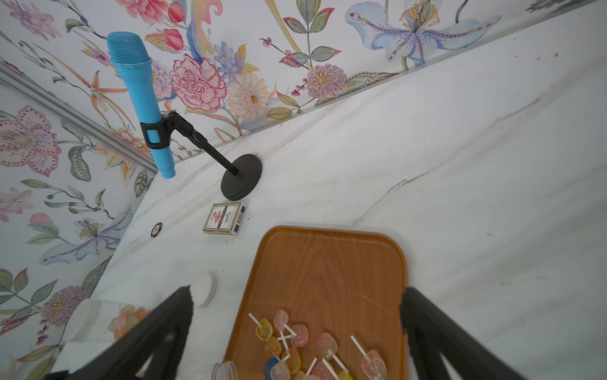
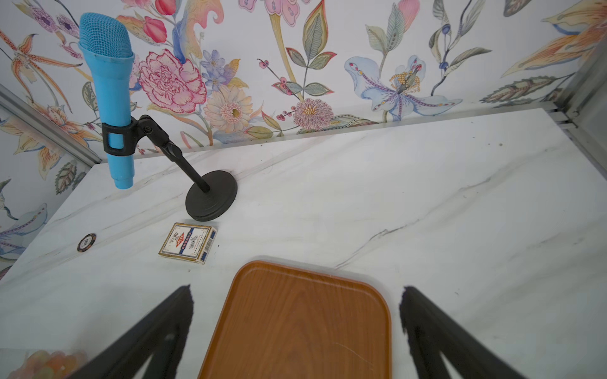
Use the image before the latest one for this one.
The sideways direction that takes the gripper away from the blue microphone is right.
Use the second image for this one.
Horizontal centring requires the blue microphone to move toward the right.
